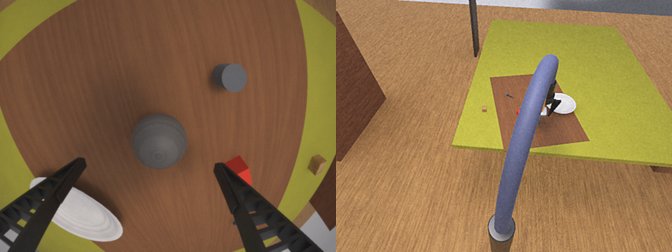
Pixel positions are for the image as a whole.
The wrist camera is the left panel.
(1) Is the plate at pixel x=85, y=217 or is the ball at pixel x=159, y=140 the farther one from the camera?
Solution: the plate
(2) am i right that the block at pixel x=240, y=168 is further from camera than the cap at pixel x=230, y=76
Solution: yes
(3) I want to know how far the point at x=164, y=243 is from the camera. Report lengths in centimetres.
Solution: 22.9 cm
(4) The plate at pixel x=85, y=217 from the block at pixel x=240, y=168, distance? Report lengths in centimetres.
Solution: 23.6 cm
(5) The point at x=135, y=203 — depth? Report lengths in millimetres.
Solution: 174 mm
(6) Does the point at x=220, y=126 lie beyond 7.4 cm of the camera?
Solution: yes
